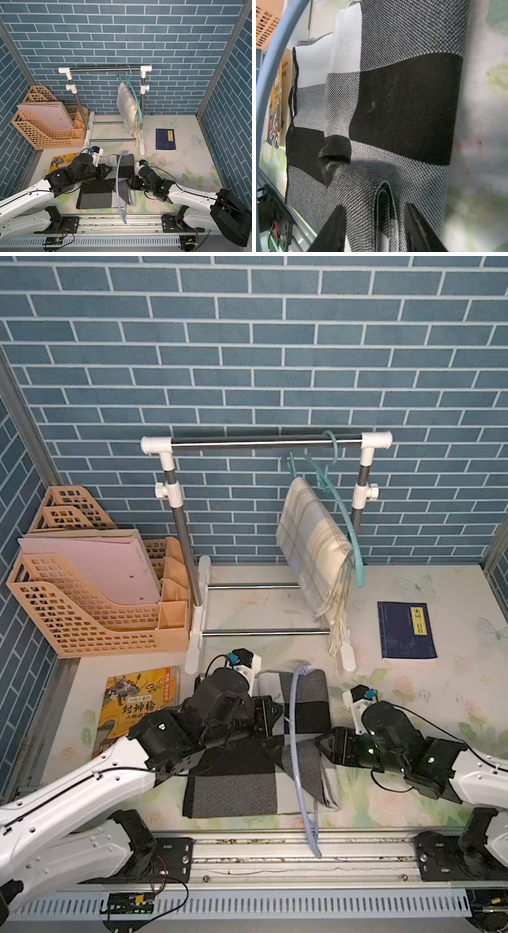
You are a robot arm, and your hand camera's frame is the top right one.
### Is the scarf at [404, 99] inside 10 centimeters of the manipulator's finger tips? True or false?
True

